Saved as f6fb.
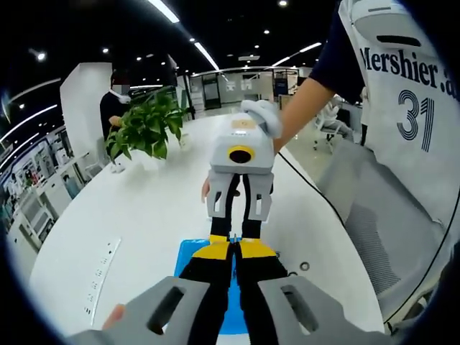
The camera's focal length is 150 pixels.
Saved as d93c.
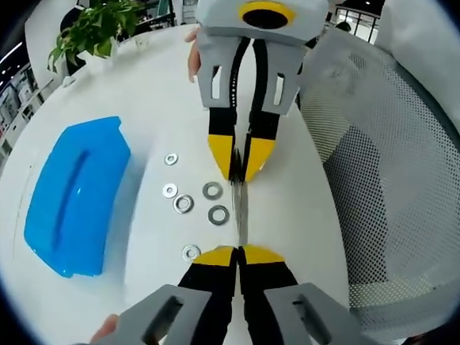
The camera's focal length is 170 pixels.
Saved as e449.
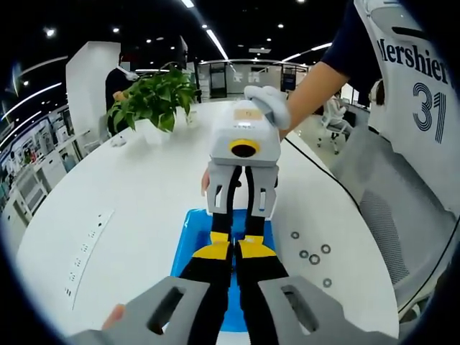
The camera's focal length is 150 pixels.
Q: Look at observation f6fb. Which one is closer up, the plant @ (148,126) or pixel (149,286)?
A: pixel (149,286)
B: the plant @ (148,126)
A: A
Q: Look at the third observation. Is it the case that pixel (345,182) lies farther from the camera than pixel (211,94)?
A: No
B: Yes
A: A
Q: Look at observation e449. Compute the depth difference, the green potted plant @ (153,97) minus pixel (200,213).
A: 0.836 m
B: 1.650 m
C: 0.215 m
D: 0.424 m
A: C
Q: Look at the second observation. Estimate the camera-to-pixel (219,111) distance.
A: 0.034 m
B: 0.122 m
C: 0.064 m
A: B
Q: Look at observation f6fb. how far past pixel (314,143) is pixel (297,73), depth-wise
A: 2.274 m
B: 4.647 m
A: A
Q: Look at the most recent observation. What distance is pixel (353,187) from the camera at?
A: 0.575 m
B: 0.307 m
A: B
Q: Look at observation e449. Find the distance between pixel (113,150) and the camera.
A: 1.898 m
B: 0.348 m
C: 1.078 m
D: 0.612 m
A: D
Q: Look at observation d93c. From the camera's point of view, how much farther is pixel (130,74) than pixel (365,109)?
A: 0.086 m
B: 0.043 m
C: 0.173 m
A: C
